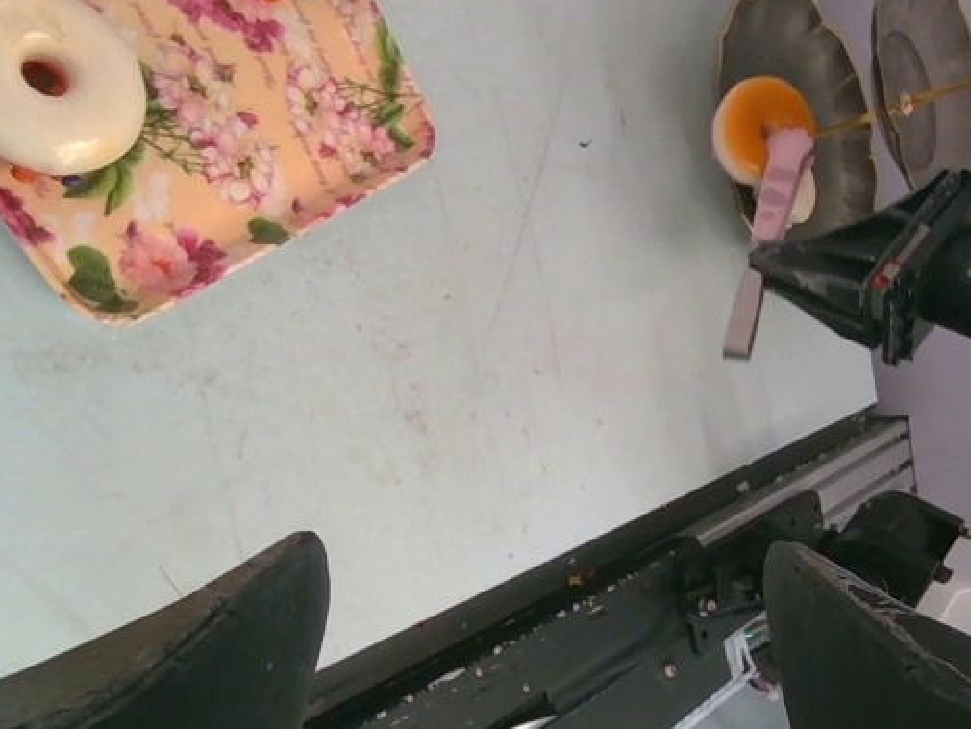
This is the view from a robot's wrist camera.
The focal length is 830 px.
If only the gripper can be moved, which way, right or left, should it go in the camera image to line up with the white donut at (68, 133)?

left

Which of the image's two halves, right or left, should you print if you want the white donut out of the print?

right

With columns numbered from the right edge, is the column shift that would bring the floral tray at (289, 124) to the centre positive or negative?

negative

